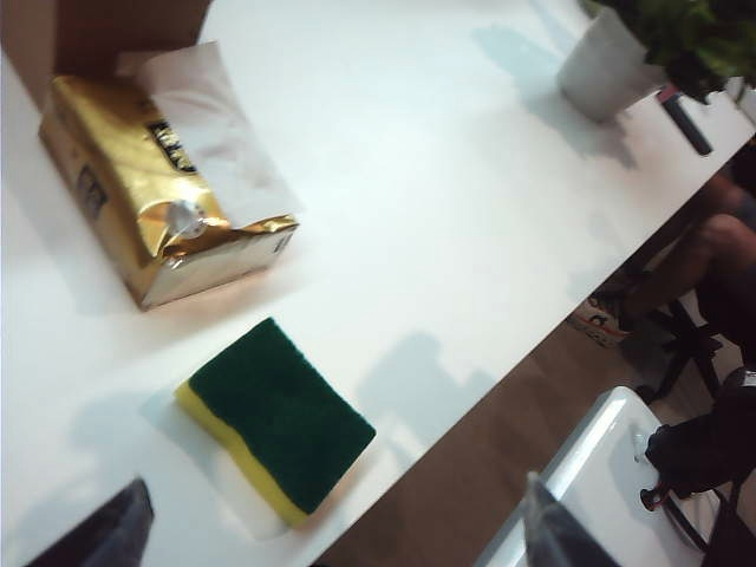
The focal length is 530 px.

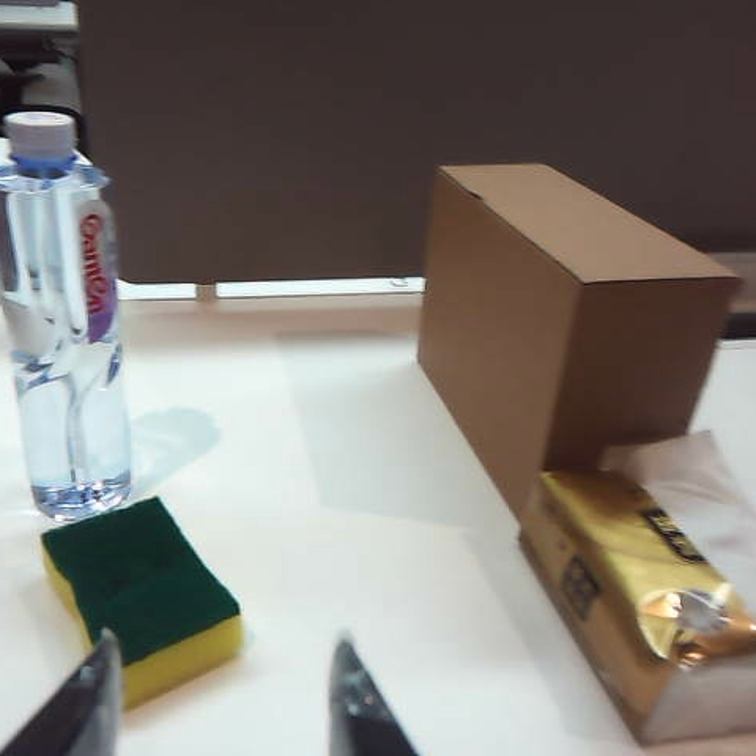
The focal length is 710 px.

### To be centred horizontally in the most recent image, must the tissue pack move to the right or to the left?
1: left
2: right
1

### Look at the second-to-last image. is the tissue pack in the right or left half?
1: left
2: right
1

